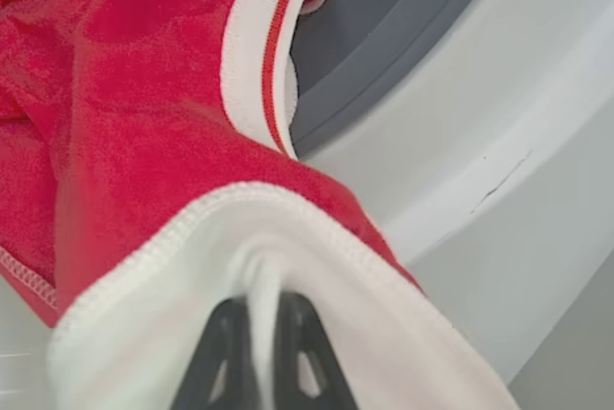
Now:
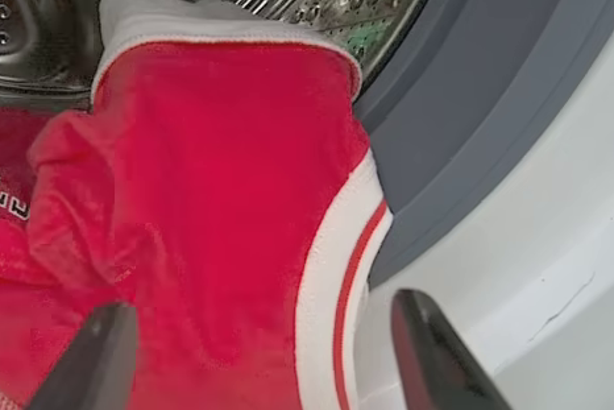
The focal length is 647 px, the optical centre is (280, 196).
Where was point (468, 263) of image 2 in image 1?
[409, 130]
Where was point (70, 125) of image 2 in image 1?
out of view
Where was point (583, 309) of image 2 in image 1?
[518, 183]
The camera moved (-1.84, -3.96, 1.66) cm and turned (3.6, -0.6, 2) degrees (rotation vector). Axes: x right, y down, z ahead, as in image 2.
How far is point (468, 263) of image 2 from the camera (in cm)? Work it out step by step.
In image 1: (409, 130)
Lens distortion: small
Corrected for the turn = (409, 130) rotated by (-3.6, 0.6, -2) degrees = (414, 166)
Disparity in y = 166 − 263 = -97 px
Pixels from centre = 166 − 196 = -30 px
Depth = (focal length × move down − pixels from centre × move ahead) / disparity = (647 × (-3.96) − (-30) × 1.66) / (-97) = (-2562.12 − (-49.8)) / (-97) = -2512.32 / (-97) = 25.9 cm
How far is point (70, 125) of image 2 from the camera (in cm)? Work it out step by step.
In image 1: out of view, so can't triangulate
Estimated depth ≈ 22.5 cm
